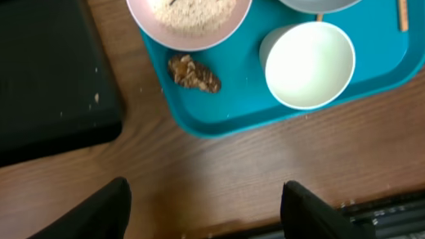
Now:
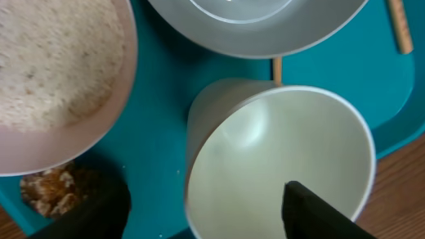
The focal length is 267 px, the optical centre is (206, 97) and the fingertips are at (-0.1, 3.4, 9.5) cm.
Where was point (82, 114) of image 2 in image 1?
[208, 31]
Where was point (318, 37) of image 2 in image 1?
[344, 4]
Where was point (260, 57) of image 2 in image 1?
[311, 11]
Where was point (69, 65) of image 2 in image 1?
[209, 3]
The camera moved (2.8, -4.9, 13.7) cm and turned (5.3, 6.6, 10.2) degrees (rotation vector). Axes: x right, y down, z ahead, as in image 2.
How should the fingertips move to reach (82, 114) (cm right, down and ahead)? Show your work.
In image 1: (208, 31)
Lens distortion: small
With the camera's turn undone = (208, 31) rotated by (-5.3, -6.6, -10.2) degrees = (168, 60)
Shift in x = 168 - 82 = 86 px
Pixels from centre = 168 - 206 = -38 px
Depth = (focal length · move right - pixels from centre · move ahead) / shift = (267 · 2.8 - (-38) · 13.7) / 86 = (747.6 - (-520.6)) / 86 = 1268.2 / 86 = 14.7 cm
Right of the camera = (x - centre x) · depth / focal length = (82 - 206) · 14.7 / 267 = -6.8 cm
Down from the camera = (y - centre y) · depth / focal length = (114 - 97) · 14.7 / 267 = 0.9 cm
Offset = (right, down, depth) - fingertips = (-6.8, 0.9, 14.7) - (-0.1, 3.4, 9.5) = (-6.7, -2.5, 5.2) cm
If I closed now, would that point be between the fingertips? no
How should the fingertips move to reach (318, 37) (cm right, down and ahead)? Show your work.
In image 1: (344, 4)
Lens distortion: small
With the camera's turn undone = (344, 4) rotated by (-5.3, -6.6, -10.2) degrees = (289, 16)
Shift in x = 289 - 318 = -29 px
Pixels from centre = 289 - 206 = 83 px
Depth = (focal length · move right - pixels from centre · move ahead) / shift = (267 · 2.8 - 83 · 13.7) / (-29) = (747.6 - 1137.1) / (-29) = -389.5 / (-29) = 13.4 cm
Right of the camera = (x - centre x) · depth / focal length = (318 - 206) · 13.4 / 267 = 5.6 cm
Down from the camera = (y - centre y) · depth / focal length = (37 - 97) · 13.4 / 267 = -3.0 cm
Offset = (right, down, depth) - fingertips = (5.6, -3.0, 13.4) - (-0.1, 3.4, 9.5) = (5.7, -6.4, 3.9) cm
If I closed now, would that point be between the fingertips? no
